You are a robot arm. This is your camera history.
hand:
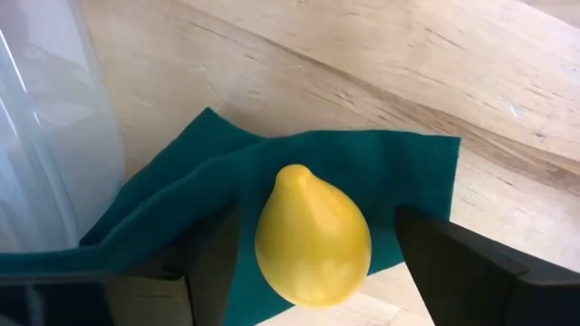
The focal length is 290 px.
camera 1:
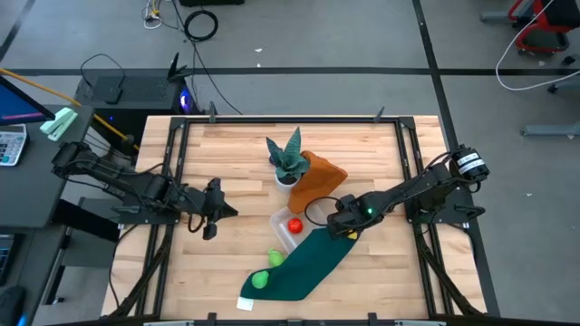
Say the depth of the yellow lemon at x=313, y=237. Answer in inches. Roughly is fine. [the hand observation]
4 inches.

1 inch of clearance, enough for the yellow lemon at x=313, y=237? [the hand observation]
No.

